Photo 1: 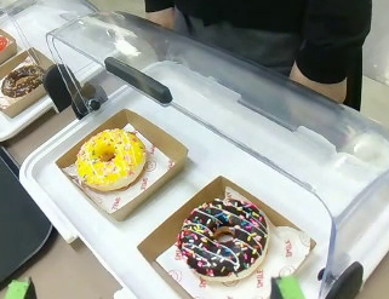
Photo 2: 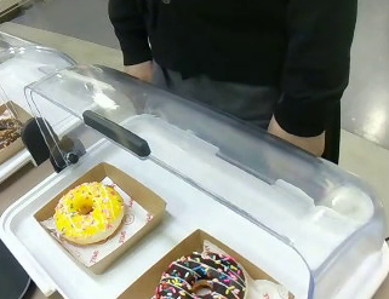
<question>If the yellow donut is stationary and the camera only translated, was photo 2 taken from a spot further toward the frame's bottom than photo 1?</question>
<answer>no</answer>
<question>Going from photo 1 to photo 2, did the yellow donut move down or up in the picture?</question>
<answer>down</answer>
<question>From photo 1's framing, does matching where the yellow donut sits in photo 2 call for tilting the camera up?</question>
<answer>yes</answer>
